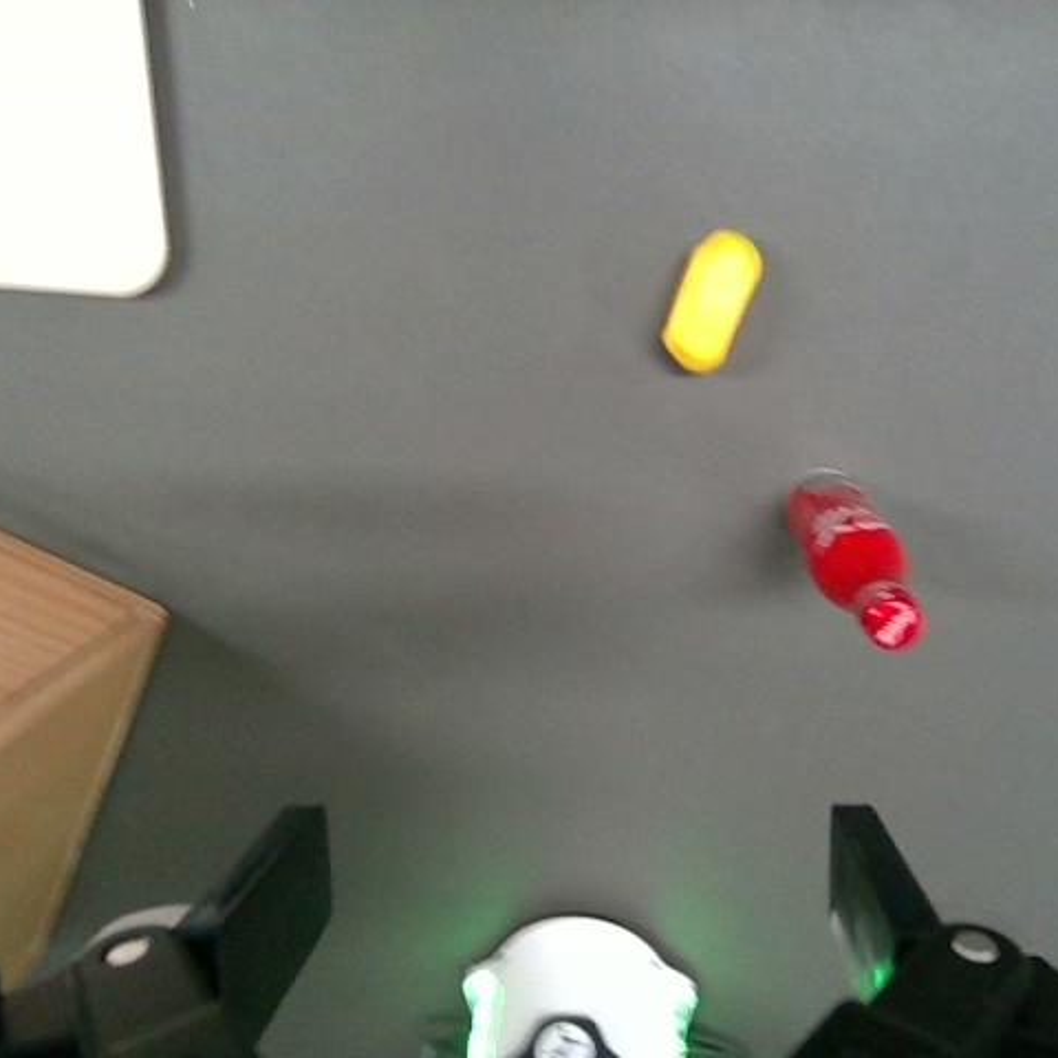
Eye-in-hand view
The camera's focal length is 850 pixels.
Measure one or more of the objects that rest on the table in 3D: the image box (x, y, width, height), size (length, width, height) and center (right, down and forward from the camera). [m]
1. red soda bottle: [787, 469, 139, 181]; [0.047, 0.038, 0.186]; [0.177, 0.008, 0.465] m

